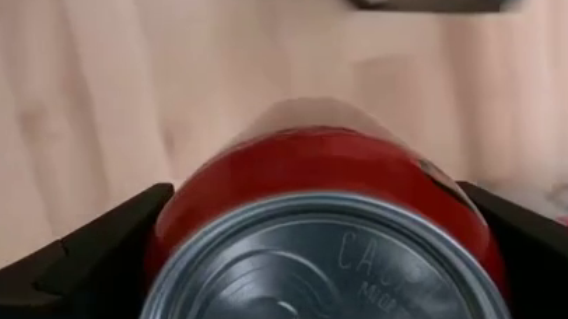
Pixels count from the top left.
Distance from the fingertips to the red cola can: 4 centimeters.
